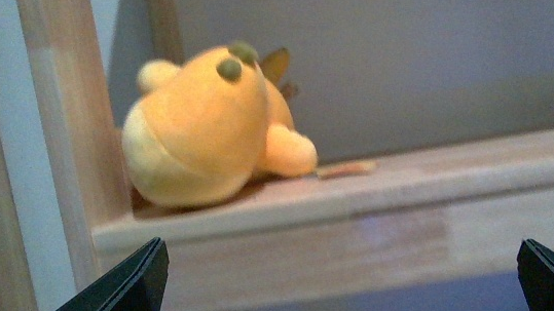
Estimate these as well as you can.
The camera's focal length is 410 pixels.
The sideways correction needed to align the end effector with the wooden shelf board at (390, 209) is five centimetres right.
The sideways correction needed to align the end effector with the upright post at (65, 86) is eighteen centimetres left.
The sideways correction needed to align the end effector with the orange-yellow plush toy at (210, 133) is seven centimetres left.
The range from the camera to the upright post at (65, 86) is twenty-nine centimetres.
